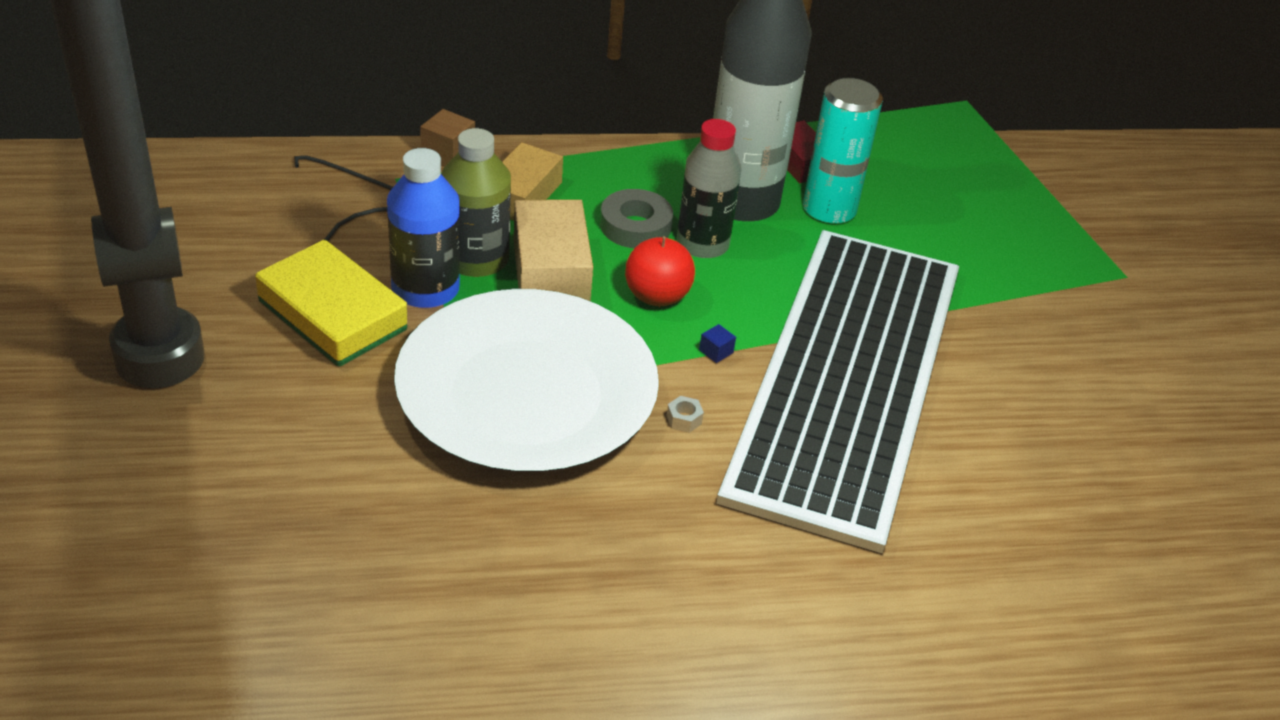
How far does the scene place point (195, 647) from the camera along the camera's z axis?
963 millimetres

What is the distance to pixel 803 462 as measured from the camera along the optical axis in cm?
111.2

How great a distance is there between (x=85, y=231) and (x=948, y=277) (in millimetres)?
777

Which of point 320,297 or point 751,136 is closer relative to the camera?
point 320,297

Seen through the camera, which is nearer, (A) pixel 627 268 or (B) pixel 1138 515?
(B) pixel 1138 515

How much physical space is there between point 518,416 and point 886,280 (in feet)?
1.212

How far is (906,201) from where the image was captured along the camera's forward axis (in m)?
1.409

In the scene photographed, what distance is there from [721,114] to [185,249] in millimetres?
495

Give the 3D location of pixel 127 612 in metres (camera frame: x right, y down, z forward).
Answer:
(-0.351, 0.173, 0.980)

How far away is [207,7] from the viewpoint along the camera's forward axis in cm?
305.6

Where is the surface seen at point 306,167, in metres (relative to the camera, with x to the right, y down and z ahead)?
(-0.320, -0.185, 1.370)

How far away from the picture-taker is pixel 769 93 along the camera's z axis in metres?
1.267

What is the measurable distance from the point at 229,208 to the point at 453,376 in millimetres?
309

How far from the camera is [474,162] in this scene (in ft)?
3.959

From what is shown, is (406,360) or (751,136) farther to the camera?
(751,136)

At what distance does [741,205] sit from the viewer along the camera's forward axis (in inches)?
53.17

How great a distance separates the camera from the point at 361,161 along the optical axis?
1.385m
